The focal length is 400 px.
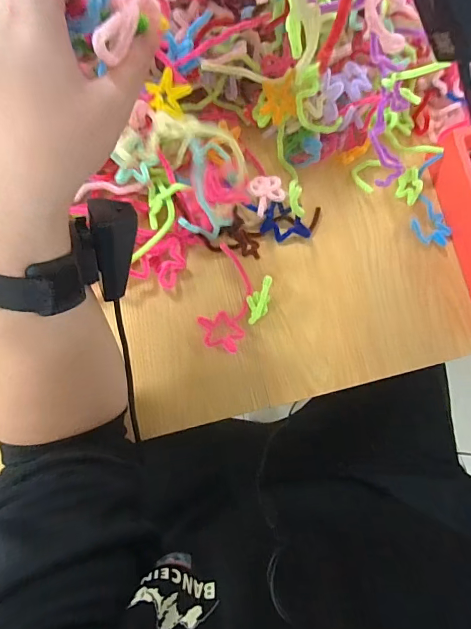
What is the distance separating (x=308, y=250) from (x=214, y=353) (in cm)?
16.1

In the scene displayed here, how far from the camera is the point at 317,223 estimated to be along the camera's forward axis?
470 mm

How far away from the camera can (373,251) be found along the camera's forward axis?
473mm

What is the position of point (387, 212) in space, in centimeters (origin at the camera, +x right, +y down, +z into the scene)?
(18.6, -12.4, 48.8)

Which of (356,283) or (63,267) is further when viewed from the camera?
(356,283)

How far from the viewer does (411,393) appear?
0.609 m

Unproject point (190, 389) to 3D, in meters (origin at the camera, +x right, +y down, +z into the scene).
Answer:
(-0.047, 0.079, 0.420)

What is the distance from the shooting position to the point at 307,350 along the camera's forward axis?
443mm

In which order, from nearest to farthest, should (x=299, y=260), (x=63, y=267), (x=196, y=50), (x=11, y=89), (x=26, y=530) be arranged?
(x=11, y=89)
(x=63, y=267)
(x=26, y=530)
(x=196, y=50)
(x=299, y=260)

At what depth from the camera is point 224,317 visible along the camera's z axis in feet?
1.421

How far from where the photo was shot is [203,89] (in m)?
0.456

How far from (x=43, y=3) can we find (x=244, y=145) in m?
0.308

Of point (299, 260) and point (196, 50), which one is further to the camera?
point (299, 260)

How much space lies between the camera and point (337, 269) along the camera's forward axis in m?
0.462

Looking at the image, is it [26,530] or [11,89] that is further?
[26,530]

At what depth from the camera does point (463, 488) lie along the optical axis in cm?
55.8

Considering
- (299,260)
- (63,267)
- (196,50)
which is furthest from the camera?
(299,260)

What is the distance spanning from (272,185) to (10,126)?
30.7cm

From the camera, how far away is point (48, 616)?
219 millimetres

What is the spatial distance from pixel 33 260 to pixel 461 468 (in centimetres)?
62.8

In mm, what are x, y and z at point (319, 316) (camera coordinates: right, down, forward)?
(95, 2, 451)

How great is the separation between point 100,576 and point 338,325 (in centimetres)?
32.5

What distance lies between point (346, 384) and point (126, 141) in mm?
344
